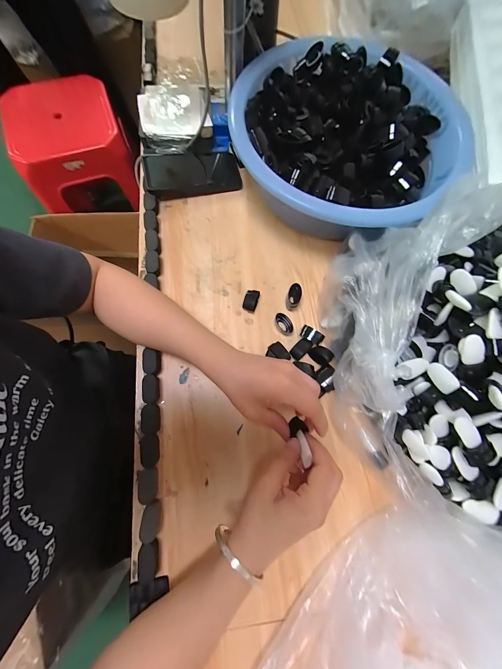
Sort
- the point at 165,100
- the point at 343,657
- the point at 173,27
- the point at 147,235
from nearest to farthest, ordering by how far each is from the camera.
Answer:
the point at 343,657, the point at 147,235, the point at 165,100, the point at 173,27

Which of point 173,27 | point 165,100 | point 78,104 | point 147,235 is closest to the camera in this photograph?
point 147,235

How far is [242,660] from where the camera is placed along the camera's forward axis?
25.6 centimetres

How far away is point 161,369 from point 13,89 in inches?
40.04

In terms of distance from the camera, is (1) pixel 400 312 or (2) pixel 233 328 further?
(2) pixel 233 328

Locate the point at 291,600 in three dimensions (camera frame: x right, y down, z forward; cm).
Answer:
(4.4, 29.7, 27.5)

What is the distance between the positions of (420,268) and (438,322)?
0.306 feet

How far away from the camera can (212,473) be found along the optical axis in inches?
12.24

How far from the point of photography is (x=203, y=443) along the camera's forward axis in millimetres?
322

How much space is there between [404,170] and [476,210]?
0.157 metres

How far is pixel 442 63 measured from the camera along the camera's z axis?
0.498m

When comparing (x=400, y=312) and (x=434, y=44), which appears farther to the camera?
(x=434, y=44)

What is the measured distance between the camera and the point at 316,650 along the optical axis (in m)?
0.264

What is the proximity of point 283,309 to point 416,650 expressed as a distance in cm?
42.2

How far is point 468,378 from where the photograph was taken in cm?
27.8

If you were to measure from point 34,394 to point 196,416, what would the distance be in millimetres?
177

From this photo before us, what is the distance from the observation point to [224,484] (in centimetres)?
30.7

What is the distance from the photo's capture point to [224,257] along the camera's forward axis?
15.71 inches

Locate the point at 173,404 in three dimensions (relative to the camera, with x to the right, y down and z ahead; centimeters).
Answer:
(-10.8, 9.5, 33.1)

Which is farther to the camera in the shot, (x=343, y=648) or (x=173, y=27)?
(x=173, y=27)

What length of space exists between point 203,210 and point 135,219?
46.8 cm

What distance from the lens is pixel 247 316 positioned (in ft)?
1.224

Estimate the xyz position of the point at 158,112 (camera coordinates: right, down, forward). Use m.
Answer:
(-0.167, -0.397, 0.429)
